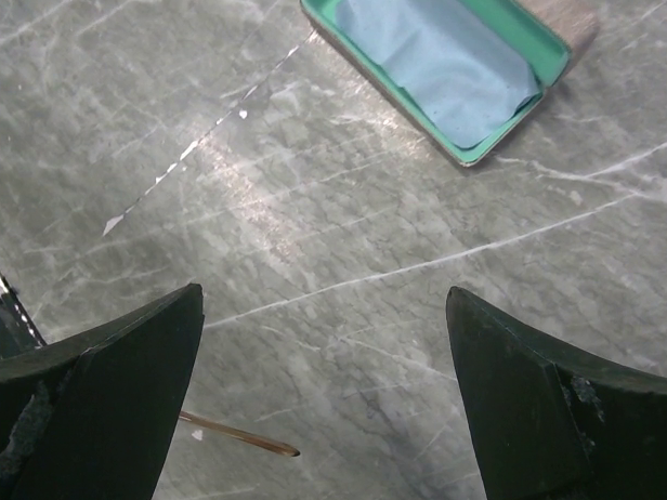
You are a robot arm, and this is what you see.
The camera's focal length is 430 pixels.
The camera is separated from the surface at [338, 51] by 29 cm.
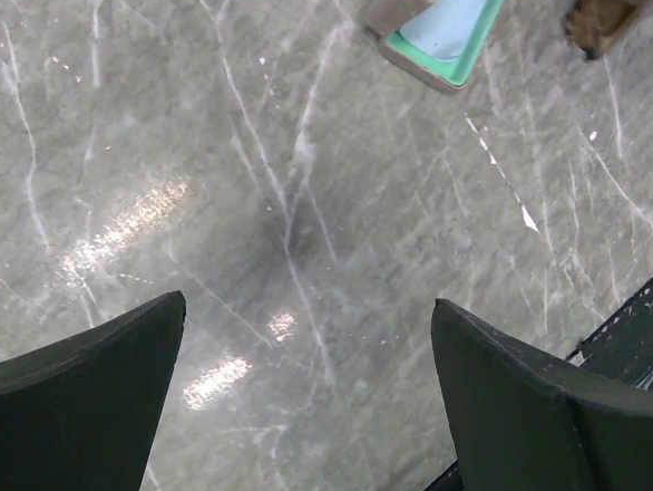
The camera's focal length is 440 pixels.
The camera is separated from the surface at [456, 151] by 32 cm.
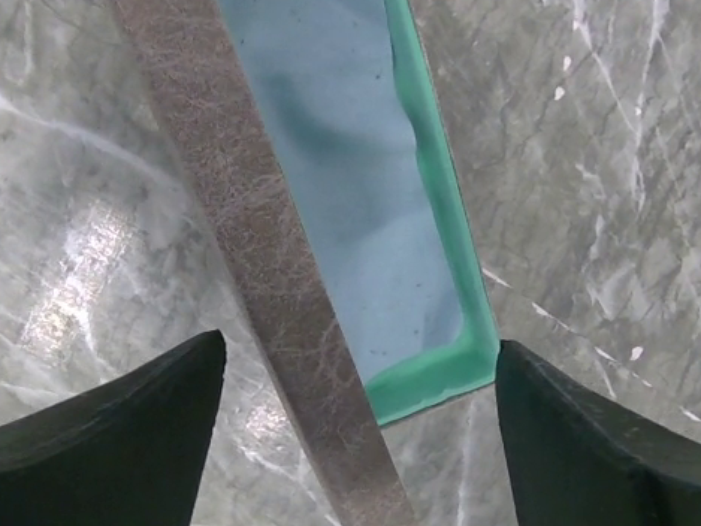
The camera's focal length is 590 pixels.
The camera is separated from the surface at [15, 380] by 20 cm.
